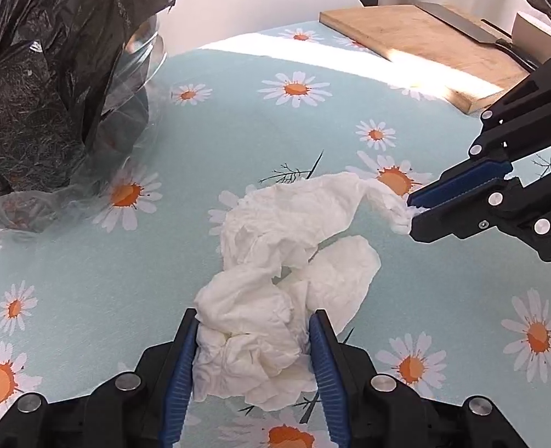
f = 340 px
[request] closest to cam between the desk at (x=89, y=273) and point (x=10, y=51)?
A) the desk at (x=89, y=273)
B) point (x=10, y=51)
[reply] B
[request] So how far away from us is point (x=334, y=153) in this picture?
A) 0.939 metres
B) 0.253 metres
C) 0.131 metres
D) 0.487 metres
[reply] B
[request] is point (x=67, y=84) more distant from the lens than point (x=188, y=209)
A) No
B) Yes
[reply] A
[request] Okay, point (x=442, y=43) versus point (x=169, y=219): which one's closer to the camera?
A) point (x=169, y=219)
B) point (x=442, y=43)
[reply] A
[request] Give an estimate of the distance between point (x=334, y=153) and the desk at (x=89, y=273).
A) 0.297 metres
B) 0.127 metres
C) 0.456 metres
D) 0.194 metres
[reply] D
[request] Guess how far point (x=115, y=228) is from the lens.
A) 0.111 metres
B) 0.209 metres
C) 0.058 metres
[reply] B
